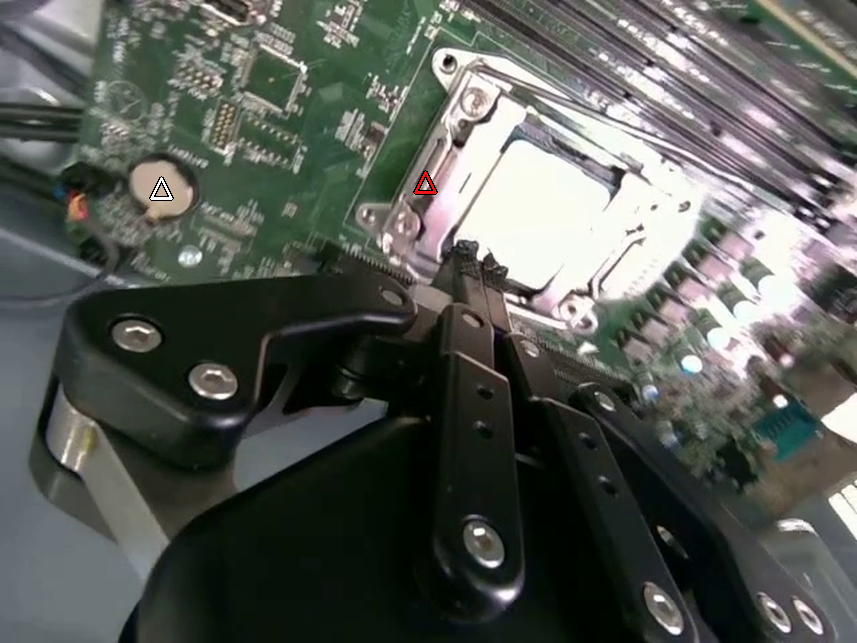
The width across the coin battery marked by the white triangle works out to 2 centimetres.
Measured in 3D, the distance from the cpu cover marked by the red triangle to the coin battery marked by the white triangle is 9 centimetres.
